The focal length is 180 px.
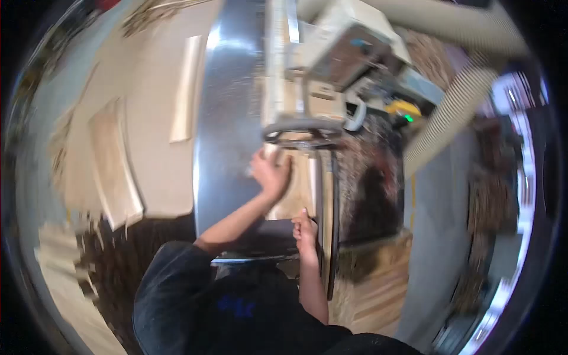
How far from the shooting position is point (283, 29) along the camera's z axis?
1.459ft

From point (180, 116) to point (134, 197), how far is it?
0.33 meters

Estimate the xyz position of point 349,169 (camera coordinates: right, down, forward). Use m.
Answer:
(0.266, -0.032, 0.662)

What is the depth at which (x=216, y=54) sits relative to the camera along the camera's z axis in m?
0.59

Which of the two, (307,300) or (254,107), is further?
(254,107)

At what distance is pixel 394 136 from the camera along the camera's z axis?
28.37 inches

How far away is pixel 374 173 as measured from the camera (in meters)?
0.69

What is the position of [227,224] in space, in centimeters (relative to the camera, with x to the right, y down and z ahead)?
(-12.1, 10.6, 39.3)

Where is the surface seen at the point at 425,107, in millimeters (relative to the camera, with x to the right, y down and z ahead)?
(575, -282, 509)

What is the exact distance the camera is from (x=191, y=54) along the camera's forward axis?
0.55 m

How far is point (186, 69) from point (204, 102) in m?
0.19

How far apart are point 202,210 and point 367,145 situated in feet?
2.23

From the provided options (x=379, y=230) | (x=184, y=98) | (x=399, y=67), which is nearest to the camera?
(x=399, y=67)

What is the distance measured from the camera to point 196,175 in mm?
554

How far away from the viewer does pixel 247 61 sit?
0.60 metres

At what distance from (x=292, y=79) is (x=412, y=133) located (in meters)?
0.69

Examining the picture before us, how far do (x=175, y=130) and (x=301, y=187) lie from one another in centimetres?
48.4

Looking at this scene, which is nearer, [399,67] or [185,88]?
[399,67]

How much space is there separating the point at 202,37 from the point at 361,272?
5.127 ft

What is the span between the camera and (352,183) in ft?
2.17

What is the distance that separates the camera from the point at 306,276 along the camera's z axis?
461 millimetres

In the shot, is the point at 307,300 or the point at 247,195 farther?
the point at 247,195

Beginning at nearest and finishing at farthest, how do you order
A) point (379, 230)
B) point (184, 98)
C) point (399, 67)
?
point (399, 67), point (184, 98), point (379, 230)
